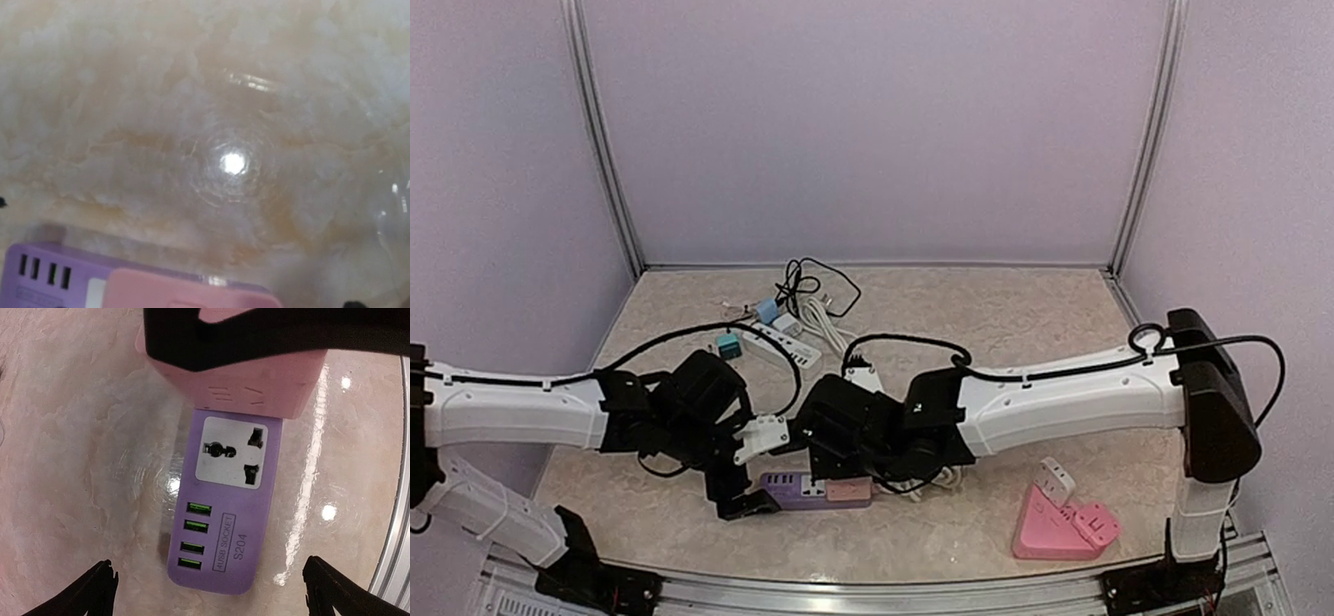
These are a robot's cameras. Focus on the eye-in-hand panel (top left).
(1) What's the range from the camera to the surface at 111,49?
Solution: 233 millimeters
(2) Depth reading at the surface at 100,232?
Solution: 201 millimeters
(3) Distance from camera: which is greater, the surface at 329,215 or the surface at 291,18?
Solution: the surface at 291,18
